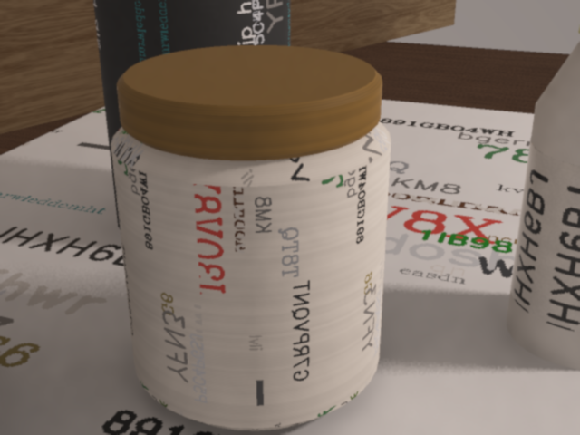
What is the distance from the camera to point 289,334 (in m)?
0.217

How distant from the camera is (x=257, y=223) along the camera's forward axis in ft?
0.658

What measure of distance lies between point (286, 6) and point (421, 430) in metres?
0.192

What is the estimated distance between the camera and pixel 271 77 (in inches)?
8.63

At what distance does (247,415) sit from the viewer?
0.227 meters

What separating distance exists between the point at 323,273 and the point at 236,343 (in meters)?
0.032

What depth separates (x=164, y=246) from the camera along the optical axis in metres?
0.211

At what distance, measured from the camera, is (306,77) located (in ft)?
0.719

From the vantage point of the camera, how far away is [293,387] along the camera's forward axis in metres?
0.225

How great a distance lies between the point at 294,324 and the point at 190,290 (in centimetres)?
3.1

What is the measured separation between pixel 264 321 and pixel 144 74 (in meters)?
0.080

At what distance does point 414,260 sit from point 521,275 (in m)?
0.073

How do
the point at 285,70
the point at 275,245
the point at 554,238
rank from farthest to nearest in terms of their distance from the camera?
the point at 554,238 → the point at 285,70 → the point at 275,245

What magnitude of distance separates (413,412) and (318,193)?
8.8 cm

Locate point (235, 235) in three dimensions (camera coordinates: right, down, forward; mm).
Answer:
(-15, 5, 202)

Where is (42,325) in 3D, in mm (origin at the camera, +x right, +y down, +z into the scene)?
(-96, 42, 292)

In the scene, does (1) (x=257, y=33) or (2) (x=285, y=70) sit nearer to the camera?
(2) (x=285, y=70)

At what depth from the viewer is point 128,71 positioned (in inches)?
8.93

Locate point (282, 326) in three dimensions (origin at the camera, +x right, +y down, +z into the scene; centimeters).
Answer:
(-0.2, 3.1, 21.5)

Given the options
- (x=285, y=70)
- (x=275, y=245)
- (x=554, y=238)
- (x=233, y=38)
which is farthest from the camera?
(x=233, y=38)

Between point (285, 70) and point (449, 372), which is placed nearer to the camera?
point (285, 70)

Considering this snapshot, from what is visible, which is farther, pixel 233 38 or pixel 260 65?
pixel 233 38

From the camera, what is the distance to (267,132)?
0.636 feet
